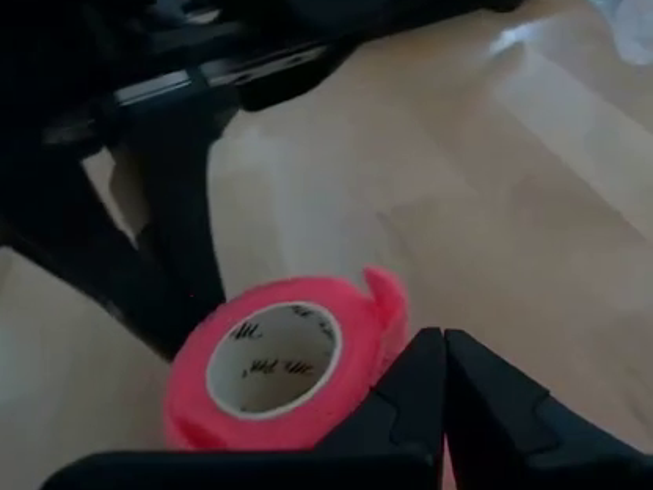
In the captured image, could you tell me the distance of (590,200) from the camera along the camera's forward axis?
0.194 meters

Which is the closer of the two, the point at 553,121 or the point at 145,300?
the point at 145,300

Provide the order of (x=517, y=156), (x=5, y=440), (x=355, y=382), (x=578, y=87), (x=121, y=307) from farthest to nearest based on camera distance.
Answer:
(x=578, y=87) > (x=517, y=156) > (x=5, y=440) > (x=121, y=307) > (x=355, y=382)

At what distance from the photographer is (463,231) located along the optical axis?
0.200 m

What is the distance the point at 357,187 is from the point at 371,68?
0.131 m

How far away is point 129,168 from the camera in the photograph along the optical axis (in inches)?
4.94

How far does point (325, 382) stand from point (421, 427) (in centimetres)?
4.2

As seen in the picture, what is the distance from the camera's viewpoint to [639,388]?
133 mm

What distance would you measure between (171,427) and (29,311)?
16.1 cm

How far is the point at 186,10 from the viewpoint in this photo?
0.129m

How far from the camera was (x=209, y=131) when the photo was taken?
12.9cm

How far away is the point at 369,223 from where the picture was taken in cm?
21.9

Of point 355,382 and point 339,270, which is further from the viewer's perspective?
point 339,270

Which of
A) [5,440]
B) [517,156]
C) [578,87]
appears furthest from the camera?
[578,87]

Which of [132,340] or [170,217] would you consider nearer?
[170,217]

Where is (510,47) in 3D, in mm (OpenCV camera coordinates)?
(117, -124, 311)

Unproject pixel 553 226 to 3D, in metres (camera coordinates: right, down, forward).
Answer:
(0.089, -0.007, 0.189)

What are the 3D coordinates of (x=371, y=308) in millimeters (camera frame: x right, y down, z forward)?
(10, 14, 113)

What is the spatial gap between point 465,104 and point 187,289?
0.657ft

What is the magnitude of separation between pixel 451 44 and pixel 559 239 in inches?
7.97

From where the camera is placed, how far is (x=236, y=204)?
25.8 centimetres

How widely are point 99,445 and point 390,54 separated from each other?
28.6 cm

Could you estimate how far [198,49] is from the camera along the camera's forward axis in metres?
0.128
